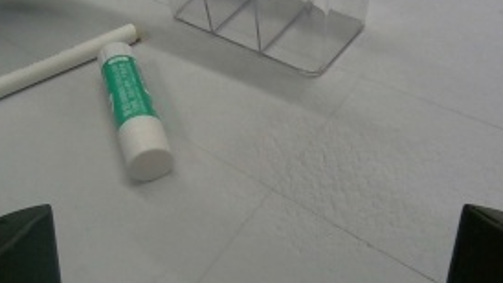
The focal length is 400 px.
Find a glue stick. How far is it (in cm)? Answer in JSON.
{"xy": [144, 146], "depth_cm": 20.6}
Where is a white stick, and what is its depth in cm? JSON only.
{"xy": [10, 83], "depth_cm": 27.8}
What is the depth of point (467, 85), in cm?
22.0
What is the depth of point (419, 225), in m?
0.186
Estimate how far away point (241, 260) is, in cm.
19.3
